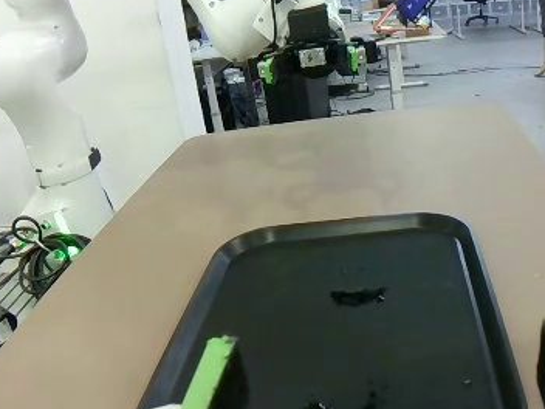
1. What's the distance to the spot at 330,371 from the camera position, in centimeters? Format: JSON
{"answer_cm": 39.0}
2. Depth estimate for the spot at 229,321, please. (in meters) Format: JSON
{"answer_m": 0.472}
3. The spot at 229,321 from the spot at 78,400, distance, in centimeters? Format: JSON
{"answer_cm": 14.4}
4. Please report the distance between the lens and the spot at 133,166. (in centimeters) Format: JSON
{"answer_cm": 212.8}
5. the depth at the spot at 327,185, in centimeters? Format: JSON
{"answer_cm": 71.2}
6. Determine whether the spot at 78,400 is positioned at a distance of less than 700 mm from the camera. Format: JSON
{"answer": true}
